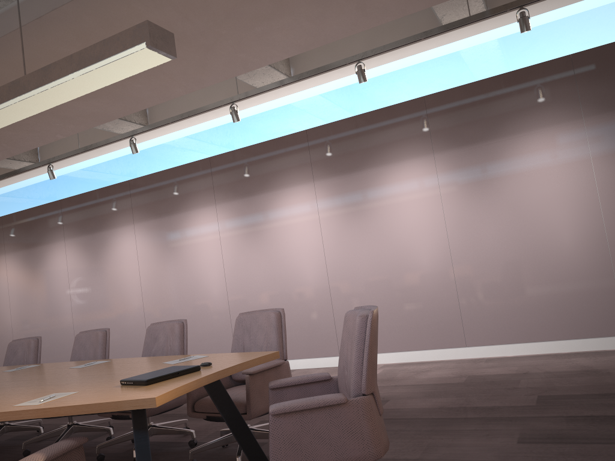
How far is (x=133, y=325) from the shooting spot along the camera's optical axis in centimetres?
815

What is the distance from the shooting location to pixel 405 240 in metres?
6.28

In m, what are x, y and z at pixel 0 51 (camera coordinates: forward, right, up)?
(3.91, -2.25, 1.31)

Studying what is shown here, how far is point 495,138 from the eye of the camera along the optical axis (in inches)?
230

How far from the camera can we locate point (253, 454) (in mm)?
2937

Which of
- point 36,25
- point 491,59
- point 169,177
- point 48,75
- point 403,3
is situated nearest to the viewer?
point 48,75

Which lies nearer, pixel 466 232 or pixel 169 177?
pixel 466 232

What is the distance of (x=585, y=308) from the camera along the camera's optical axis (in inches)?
214

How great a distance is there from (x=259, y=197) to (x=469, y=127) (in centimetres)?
284

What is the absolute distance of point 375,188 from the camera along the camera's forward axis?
21.2 feet

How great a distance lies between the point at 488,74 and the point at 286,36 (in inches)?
117

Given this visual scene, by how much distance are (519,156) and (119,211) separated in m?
5.85

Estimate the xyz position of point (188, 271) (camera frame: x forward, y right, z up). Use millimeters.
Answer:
(7698, -1723, -586)

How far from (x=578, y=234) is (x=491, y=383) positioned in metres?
1.92

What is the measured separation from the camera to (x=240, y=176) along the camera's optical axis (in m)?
7.33

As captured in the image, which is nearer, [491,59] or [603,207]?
[603,207]

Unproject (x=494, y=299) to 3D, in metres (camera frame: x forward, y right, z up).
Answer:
(5.82, 2.04, -0.76)

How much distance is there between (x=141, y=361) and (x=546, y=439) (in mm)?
2546

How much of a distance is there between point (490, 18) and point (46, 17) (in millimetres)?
4544

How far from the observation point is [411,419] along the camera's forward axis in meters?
3.91

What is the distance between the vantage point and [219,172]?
748 cm

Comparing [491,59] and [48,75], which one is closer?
[48,75]

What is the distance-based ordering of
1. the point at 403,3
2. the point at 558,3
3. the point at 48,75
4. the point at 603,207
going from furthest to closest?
the point at 558,3 → the point at 603,207 → the point at 403,3 → the point at 48,75
